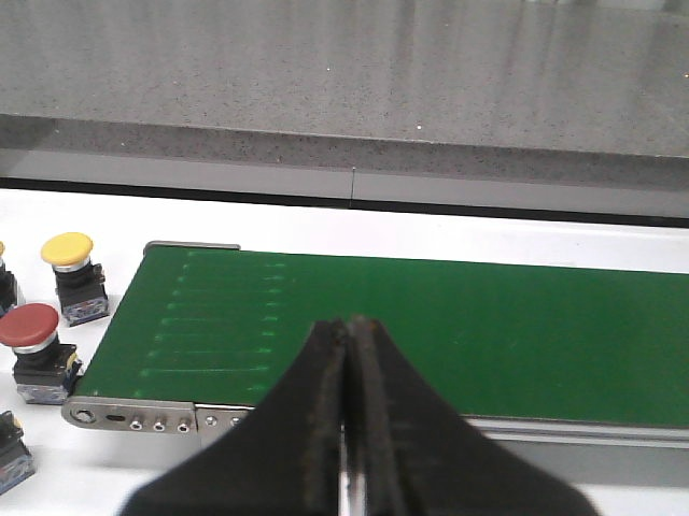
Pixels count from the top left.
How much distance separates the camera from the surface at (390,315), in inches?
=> ~15.5 in
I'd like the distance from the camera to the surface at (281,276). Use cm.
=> ~42.2 cm
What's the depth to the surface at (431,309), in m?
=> ~0.401 m
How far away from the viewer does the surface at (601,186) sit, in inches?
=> ~23.2 in
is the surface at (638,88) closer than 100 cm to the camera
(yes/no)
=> yes
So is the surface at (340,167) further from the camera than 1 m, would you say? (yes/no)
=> no
